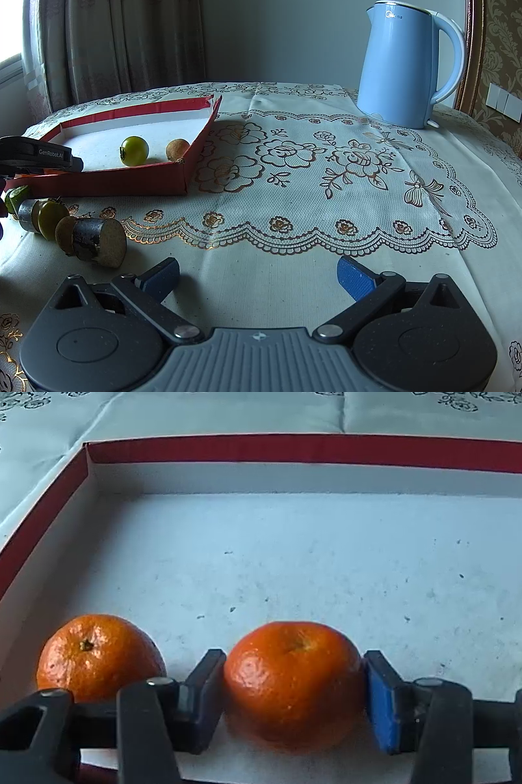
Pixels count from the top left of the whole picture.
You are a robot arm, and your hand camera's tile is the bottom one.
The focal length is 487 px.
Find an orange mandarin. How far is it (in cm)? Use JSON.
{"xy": [295, 683], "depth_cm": 12.4}
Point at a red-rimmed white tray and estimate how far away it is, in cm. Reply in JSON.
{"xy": [337, 452], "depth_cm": 26.1}
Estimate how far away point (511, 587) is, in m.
0.211
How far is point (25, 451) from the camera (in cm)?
32.9
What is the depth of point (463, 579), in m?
0.215
